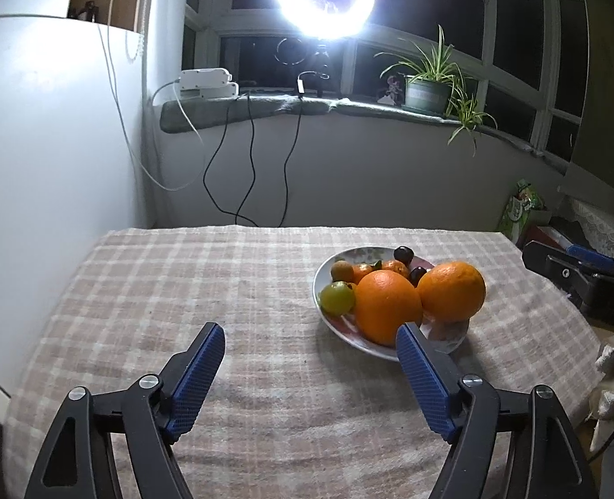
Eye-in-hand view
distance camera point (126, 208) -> About 0.516m.
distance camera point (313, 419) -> About 0.193m.
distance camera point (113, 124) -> About 0.410m.
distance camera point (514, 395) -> About 0.060m.
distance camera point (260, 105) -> About 0.575m.
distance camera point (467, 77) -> About 1.209m.
